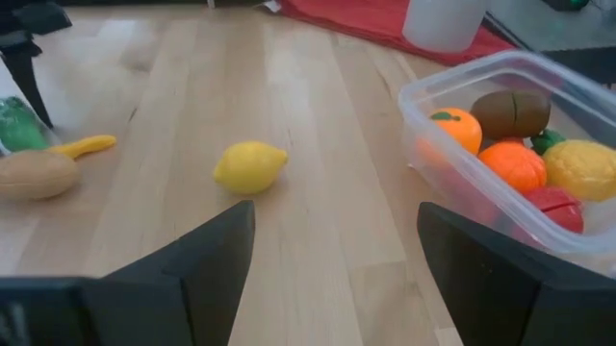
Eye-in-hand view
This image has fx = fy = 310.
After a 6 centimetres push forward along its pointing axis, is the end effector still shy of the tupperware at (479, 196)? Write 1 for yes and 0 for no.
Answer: 1
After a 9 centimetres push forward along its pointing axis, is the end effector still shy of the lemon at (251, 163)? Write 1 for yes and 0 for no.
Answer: 1
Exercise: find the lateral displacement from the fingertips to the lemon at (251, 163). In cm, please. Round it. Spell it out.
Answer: left: five centimetres
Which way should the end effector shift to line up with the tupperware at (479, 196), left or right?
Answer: right
